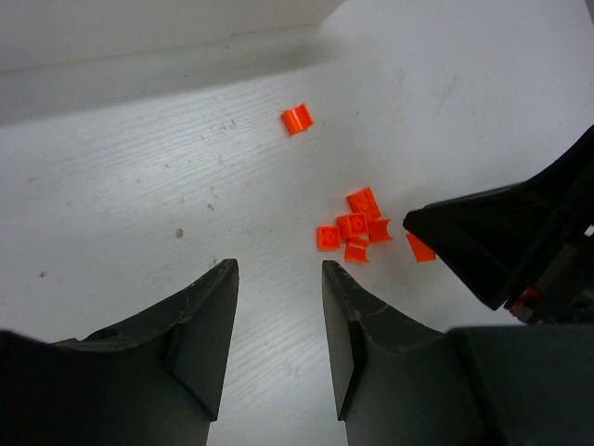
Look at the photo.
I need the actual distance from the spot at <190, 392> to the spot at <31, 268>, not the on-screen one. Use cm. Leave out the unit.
14.6
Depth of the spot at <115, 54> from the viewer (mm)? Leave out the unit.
202
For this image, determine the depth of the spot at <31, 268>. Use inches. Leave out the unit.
7.1
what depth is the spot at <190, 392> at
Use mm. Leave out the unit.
83
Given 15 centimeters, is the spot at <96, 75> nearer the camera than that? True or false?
False
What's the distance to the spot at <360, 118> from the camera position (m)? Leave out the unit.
0.278
